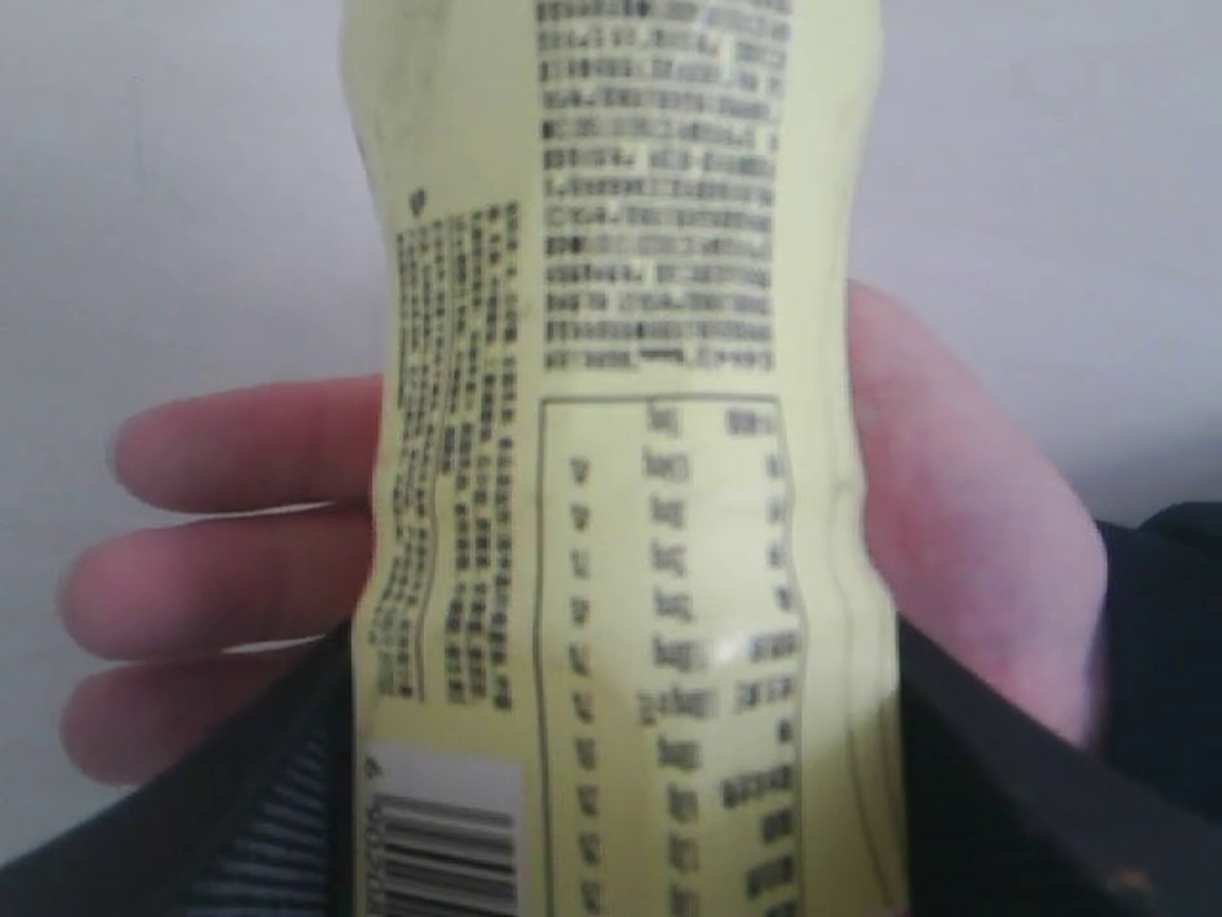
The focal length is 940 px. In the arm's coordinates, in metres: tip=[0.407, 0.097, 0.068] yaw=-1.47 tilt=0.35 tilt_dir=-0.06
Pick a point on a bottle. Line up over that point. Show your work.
Bottle: at (625, 629)
Going straight down, the gripper lands at: (620, 687)
Error right in the image ~ -0.003 m
Error up in the image ~ 0.016 m
Image right, in the arm's axes = (cos(yaw), sin(yaw)) = (cos(-1.47), sin(-1.47)) = (0.101, -0.995)
Image up, in the arm's axes = (-sin(yaw), cos(yaw)) = (0.995, 0.101)
Move = error right * image right + error up * image up = -0.003 * (0.101, -0.995) + 0.016 * (0.995, 0.101) = (0.016, 0.005) m
Target = tip + move = (0.407, 0.097) + (0.016, 0.005) = (0.423, 0.102) m
Distance to move = sqrt(0.016**2 + 0.005**2) = 0.017 m
Lined up before moving (within 0.02 m)? 0.017 < 0.02, so yes
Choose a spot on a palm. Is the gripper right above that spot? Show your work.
Palm: at (986, 549)
Going straight down, the gripper lands at: (620, 687)
Error right in the image ~ 0.055 m
Error up in the image ~ 0.016 m
Image right, in the arm's axes = (cos(yaw), sin(yaw)) = (cos(-1.47), sin(-1.47)) = (0.101, -0.995)
Image up, in the arm's axes = (-sin(yaw), cos(yaw)) = (0.995, 0.101)
Move = error right * image right + error up * image up = 0.055 * (0.101, -0.995) + 0.016 * (0.995, 0.101) = (0.021, -0.053) m
Target = tip + move = (0.407, 0.097) + (0.021, -0.053) = (0.428, 0.044) m
Distance to move = sqrt(0.021**2 + (-0.053)**2) = 0.057 m
Lined up (within 0.02 m)? 0.057 >= 0.02, so no
